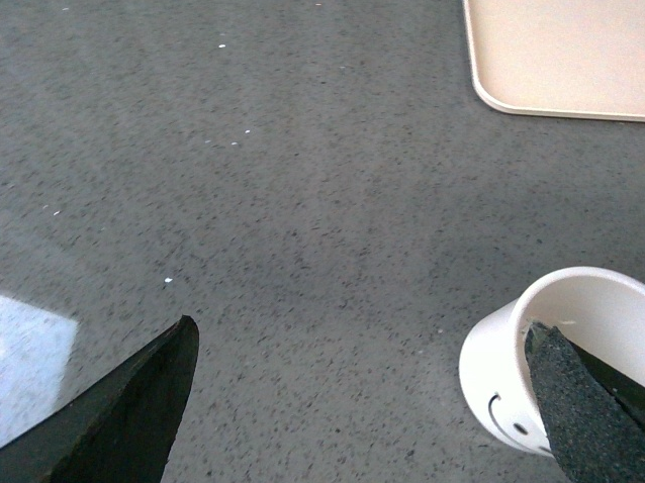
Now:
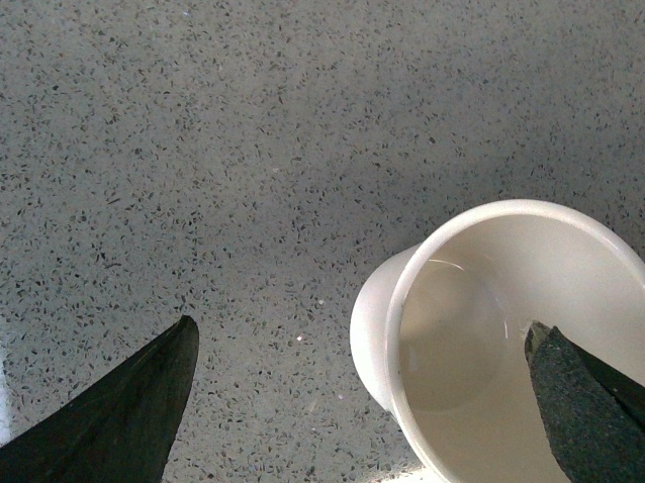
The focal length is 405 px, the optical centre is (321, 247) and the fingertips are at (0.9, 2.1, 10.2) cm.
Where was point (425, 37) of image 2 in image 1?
[543, 173]
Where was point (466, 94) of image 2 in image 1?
[570, 216]
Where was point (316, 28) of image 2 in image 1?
[467, 153]
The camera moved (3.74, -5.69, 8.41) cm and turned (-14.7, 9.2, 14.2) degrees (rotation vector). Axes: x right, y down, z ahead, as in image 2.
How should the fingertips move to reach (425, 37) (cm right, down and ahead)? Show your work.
Same point in image 1: (543, 173)
Lens distortion: small, but the parallax is too slight for a reliable depth
Estimated depth ≈ 22.8 cm
Right of the camera ≈ 5.9 cm
Down from the camera ≈ -12.0 cm
From the fingertips = (right, down, depth) - fingertips = (5.9, -12.0, 22.8) - (0.9, 2.1, 10.2) = (5.0, -14.1, 12.6) cm
Between the fingers? no
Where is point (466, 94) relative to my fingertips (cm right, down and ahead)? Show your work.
Same point in image 1: (570, 216)
Lens distortion: small
Corrected for the turn = (570, 216) rotated by (14.7, -9.2, -14.2) degrees = (475, 61)
Disparity in y = 61 - 94 = -33 px
Pixels from centre = 61 - 247 = -186 px
Depth = (focal length · move down - pixels from centre · move ahead) / disparity = (405 · (-5.69) - (-186) · 8.41) / (-33) = (-2304.45 - (-1564.26)) / (-33) = -740.19 / (-33) = 22.4 cm
Right of the camera ≈ 8.1 cm
Down from the camera ≈ -8.6 cm
From the fingertips = (right, down, depth) - fingertips = (8.1, -8.6, 22.4) - (0.9, 2.1, 10.2) = (7.2, -10.7, 12.2) cm
Between the fingers? no
